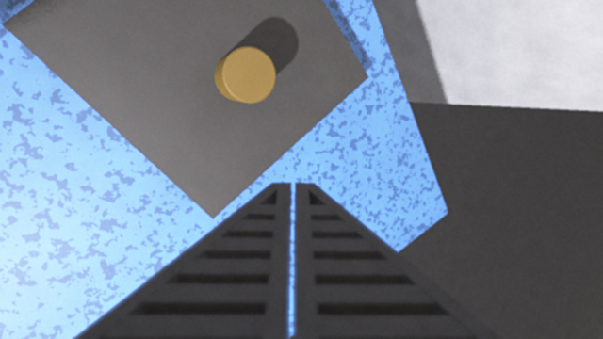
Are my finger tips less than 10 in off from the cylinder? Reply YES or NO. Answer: YES
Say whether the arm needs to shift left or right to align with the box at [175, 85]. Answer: left
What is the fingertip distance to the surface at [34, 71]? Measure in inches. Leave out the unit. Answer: 11.8
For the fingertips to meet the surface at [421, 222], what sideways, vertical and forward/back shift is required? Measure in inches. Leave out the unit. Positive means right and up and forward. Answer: [+7.2, -9.9, +11.6]
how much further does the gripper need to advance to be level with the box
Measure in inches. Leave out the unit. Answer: 8.5
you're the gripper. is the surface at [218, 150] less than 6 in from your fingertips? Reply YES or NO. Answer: NO
